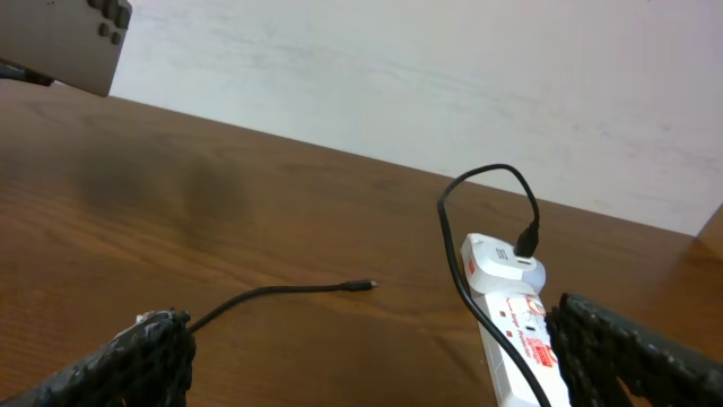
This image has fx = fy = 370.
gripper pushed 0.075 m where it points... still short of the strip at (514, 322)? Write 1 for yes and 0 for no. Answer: 1
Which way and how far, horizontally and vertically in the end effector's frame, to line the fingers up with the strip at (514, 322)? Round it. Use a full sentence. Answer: To center the strip at (514, 322) on the tool axis, the gripper moves 0.13 m right and 0.15 m down.
